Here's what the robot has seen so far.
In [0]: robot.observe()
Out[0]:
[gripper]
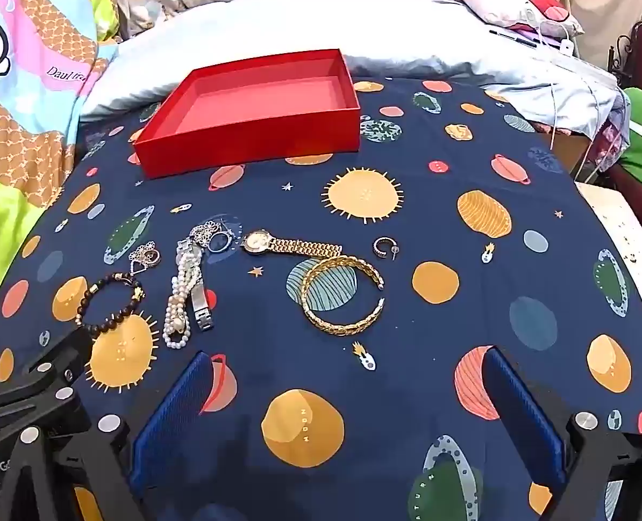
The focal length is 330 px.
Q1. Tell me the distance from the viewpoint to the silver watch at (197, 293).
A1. 231 millimeters

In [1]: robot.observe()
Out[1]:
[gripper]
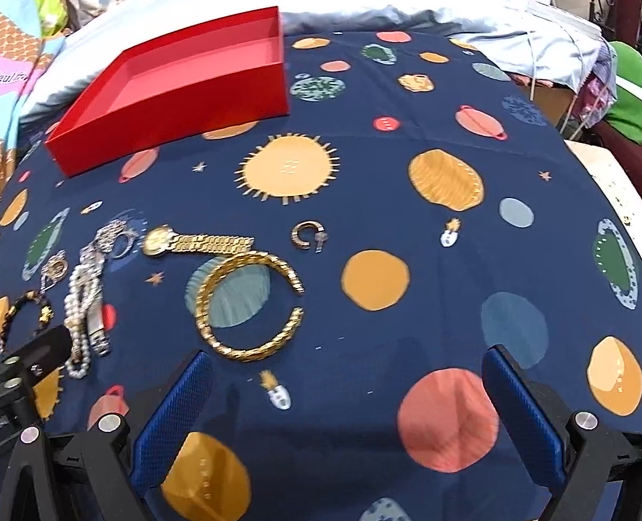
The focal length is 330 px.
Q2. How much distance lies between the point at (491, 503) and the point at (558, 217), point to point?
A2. 184 millimeters

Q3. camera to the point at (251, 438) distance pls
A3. 133 millimeters

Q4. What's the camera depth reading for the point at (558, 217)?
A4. 185 millimeters

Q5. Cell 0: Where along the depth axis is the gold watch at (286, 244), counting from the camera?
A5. 258 millimeters

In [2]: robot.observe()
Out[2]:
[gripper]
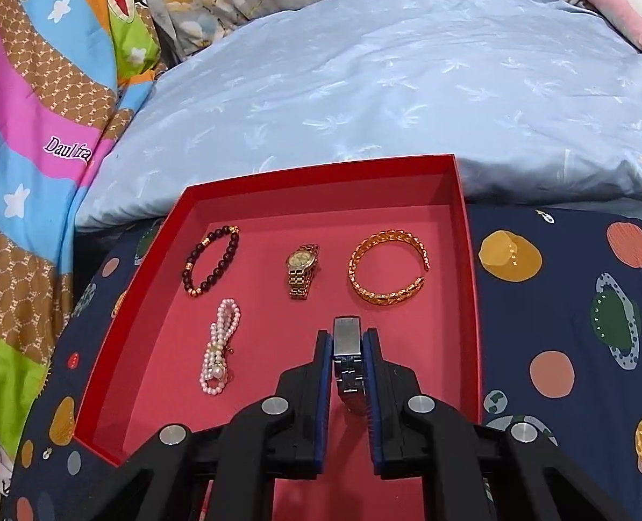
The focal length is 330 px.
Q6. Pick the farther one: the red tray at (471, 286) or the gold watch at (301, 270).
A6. The gold watch

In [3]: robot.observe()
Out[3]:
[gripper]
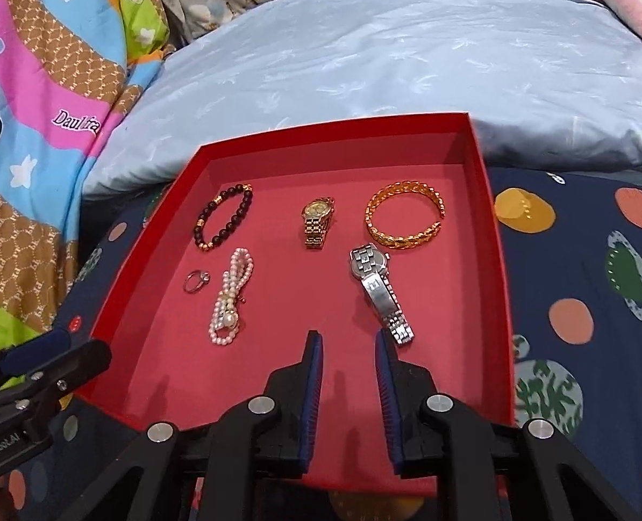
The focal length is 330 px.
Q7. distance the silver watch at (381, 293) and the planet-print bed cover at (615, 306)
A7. 152 millimeters

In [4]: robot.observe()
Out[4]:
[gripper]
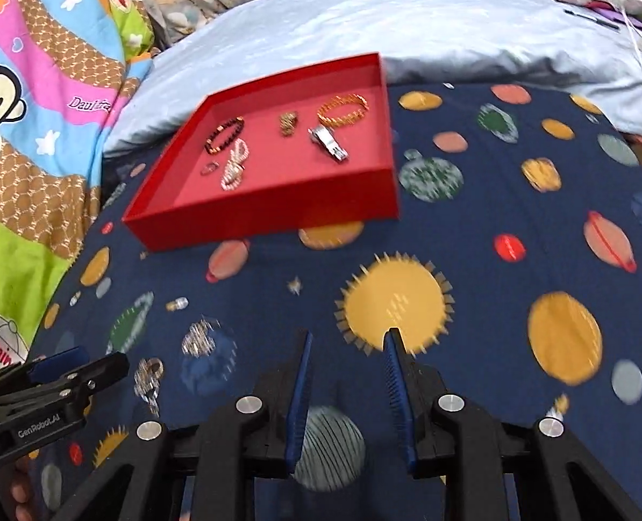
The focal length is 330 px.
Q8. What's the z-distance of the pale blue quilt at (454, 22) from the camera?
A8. 415 millimeters

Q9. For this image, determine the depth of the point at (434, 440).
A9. 68 millimeters

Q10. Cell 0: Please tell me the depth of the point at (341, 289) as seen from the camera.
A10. 232 millimeters

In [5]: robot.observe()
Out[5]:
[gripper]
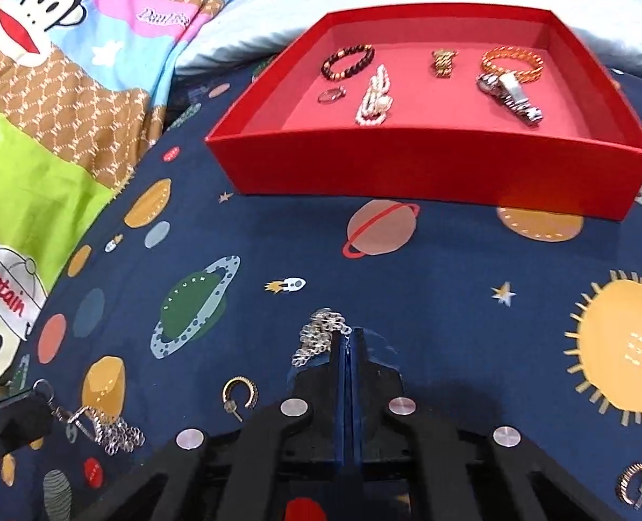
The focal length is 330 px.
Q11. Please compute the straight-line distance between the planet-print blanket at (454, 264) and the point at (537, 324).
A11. 48 millimeters

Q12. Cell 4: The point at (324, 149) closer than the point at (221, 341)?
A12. No

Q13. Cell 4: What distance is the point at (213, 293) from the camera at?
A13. 250 millimeters

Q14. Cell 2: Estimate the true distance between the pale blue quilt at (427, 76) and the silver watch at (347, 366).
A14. 368 millimeters

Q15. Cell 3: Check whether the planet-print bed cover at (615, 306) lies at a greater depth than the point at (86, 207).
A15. No

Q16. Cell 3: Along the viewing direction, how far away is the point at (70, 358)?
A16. 123 millimeters

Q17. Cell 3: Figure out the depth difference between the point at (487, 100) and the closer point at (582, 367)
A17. 113 millimeters

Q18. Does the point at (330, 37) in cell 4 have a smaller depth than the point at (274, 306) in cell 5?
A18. No

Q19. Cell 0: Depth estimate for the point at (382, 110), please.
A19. 393 millimeters

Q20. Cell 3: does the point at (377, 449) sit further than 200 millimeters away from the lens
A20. No

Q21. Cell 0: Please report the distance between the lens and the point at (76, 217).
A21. 318 millimeters

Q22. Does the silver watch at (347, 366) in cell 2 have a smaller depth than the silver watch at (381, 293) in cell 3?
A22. Yes

